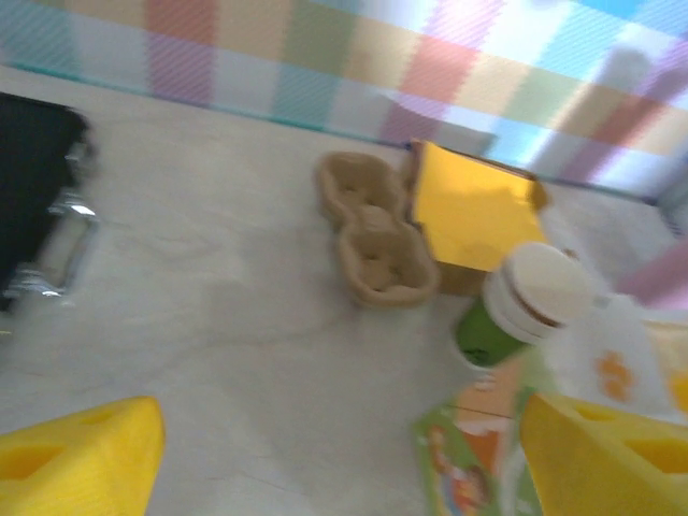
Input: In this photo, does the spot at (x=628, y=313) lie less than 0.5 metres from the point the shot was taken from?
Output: yes
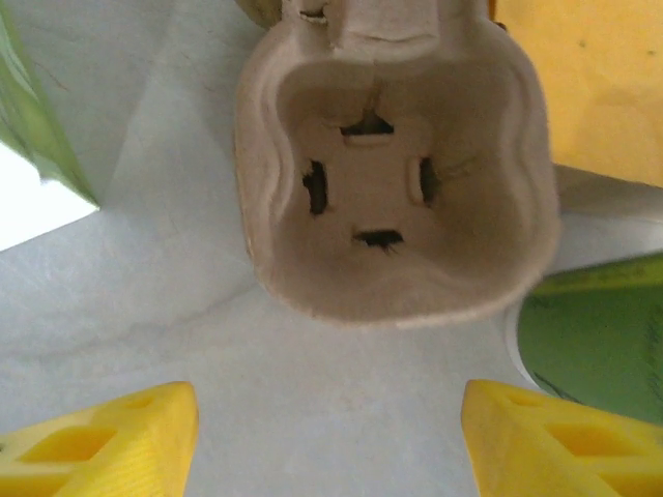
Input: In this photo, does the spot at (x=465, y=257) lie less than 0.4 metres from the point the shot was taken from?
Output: yes
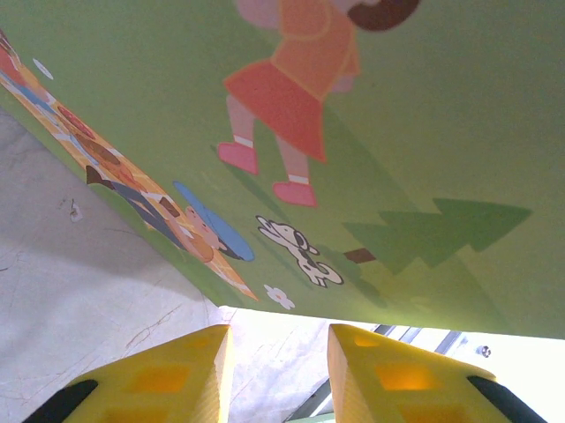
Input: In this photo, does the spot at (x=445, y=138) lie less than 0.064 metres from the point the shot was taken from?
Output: yes
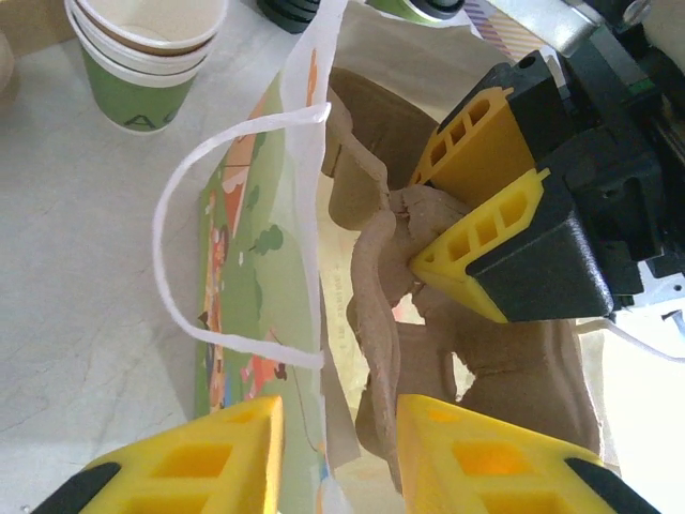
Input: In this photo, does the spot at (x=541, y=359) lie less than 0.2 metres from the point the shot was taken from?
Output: yes
